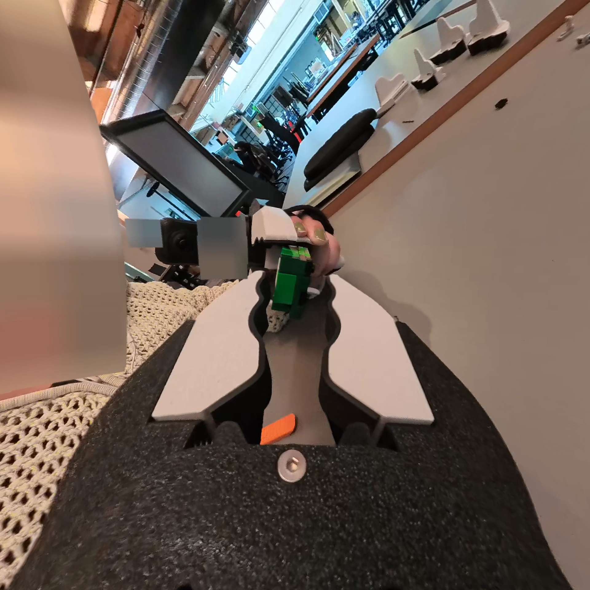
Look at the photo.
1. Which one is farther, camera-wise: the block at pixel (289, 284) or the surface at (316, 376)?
Given the block at pixel (289, 284) and the surface at (316, 376), the farther one from the lens is the surface at (316, 376).
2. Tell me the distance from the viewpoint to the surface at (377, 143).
The depth of the surface at (377, 143) is 44.7 centimeters.
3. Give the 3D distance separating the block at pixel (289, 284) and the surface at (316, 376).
The real-world distance between the block at pixel (289, 284) and the surface at (316, 376) is approximately 14.2 centimeters.
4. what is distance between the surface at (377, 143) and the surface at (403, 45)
The distance separating the surface at (377, 143) and the surface at (403, 45) is roughly 77.3 centimeters.
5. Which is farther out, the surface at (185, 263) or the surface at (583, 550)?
Ranking the surface at (185, 263) and the surface at (583, 550) by depth, the farther comes out as the surface at (185, 263).
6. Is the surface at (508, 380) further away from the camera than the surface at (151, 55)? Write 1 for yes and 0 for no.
0
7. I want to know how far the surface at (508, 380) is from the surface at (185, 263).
The vector from the surface at (508, 380) to the surface at (185, 263) has a length of 26.4 centimeters.
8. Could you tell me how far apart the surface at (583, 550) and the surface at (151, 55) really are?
The surface at (583, 550) and the surface at (151, 55) are 539.8 centimeters apart.
